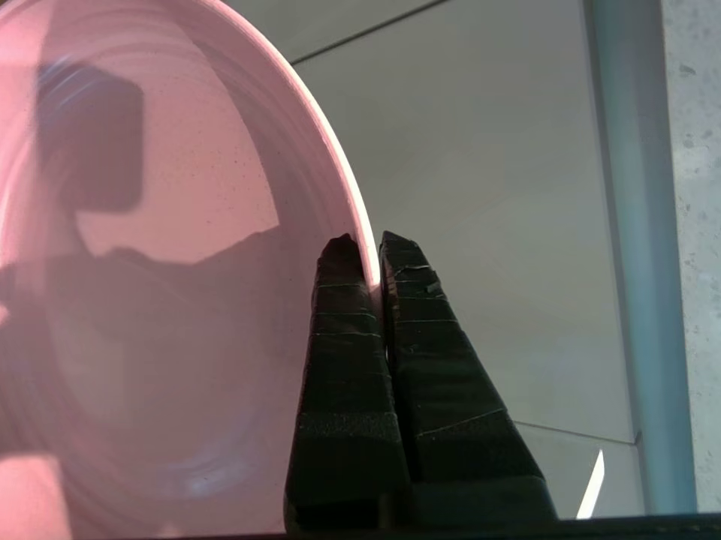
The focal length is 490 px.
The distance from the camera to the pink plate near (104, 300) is 18 cm.
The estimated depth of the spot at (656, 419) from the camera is 31 cm.
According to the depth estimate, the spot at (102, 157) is 17 cm from the camera.
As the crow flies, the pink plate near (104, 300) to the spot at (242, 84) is 10 cm.
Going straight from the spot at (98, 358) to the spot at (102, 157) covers 7 cm.
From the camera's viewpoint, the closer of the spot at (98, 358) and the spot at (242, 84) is the spot at (242, 84).
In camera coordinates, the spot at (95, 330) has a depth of 18 cm.
